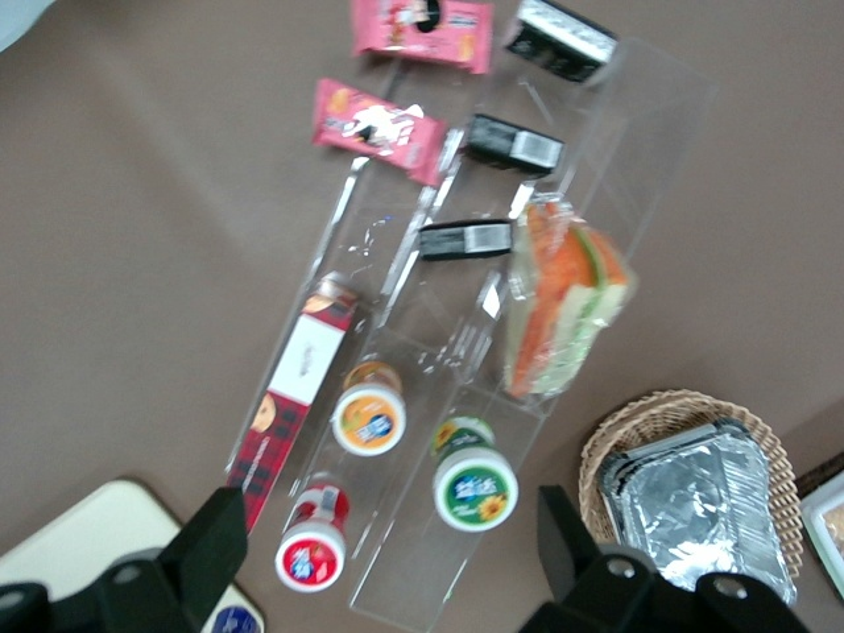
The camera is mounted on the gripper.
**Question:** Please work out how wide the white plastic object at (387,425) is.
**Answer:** 5.7cm

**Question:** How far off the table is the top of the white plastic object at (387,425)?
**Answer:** 17.1cm

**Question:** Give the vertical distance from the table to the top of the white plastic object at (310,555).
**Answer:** 17.2cm

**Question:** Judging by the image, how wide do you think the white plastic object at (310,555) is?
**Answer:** 5.4cm

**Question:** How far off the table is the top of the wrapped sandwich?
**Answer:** 25.9cm

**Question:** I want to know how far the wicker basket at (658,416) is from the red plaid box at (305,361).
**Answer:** 37.3cm

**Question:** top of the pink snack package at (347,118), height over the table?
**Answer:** 6.8cm

